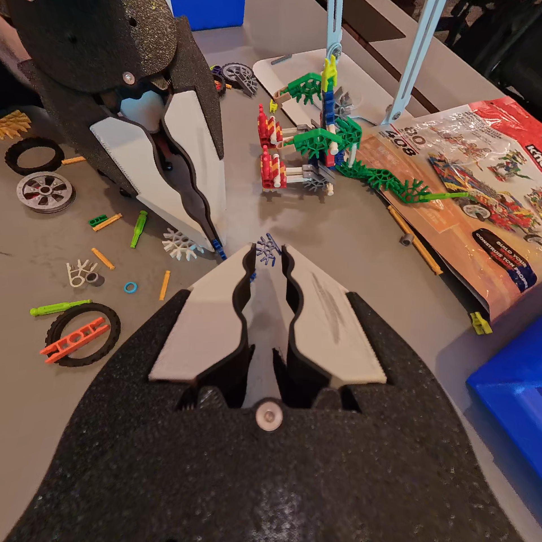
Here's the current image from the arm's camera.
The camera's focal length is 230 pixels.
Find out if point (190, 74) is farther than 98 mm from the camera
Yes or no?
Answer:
Yes
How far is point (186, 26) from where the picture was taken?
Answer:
129 mm
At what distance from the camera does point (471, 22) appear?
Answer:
1761 mm
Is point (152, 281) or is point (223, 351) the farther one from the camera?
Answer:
Point (152, 281)
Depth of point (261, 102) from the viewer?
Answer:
298 mm
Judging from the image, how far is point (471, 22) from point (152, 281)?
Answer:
2988 mm
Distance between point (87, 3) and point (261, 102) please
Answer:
223 mm
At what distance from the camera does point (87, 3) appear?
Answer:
111 mm
